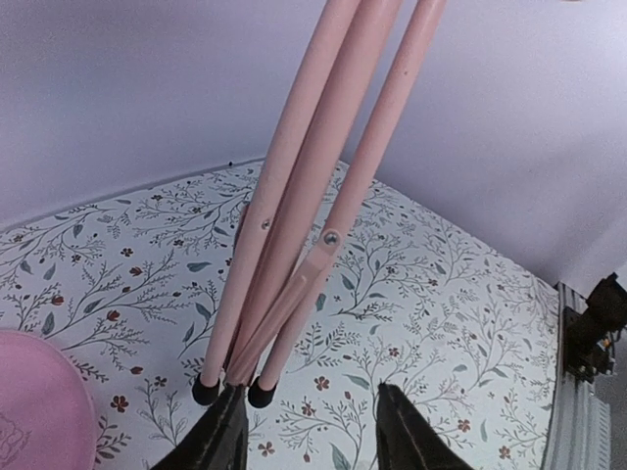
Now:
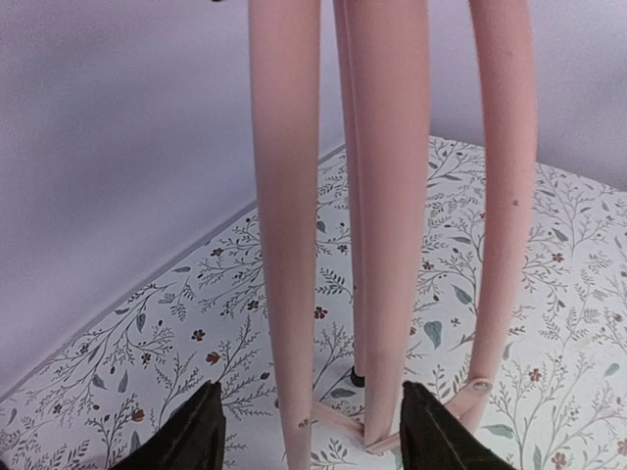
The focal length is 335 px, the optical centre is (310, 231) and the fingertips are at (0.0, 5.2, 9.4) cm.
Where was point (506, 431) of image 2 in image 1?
[364, 383]
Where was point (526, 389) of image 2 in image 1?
[385, 359]
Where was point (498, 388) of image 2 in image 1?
[361, 351]
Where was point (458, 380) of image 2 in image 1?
[331, 337]
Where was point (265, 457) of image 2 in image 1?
[165, 354]
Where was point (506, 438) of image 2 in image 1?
[363, 388]
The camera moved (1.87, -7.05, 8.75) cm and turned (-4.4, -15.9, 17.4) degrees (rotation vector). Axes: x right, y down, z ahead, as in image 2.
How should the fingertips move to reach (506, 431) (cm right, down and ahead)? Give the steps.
Match in image 1: (364, 383)
Lens distortion: too large to triangulate
Estimated depth ≈ 21.6 cm
Right of the camera ≈ 16.7 cm
Down from the camera ≈ 17.1 cm
From the fingertips = (right, down, depth) - fingertips = (16.7, 17.1, 21.6) - (0.0, 5.2, 9.4) = (16.7, 11.9, 12.2) cm
Between the fingers? no
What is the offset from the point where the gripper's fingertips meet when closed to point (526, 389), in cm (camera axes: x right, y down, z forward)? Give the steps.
Match in image 1: (385, 359)
Lens distortion: too large to triangulate
Estimated depth ≈ 24.0 cm
Right of the camera ≈ 19.8 cm
Down from the camera ≈ 14.6 cm
From the fingertips = (right, down, depth) - fingertips = (19.8, 14.6, 24.0) - (0.0, 5.2, 9.4) = (19.8, 9.4, 14.6) cm
Between the fingers? no
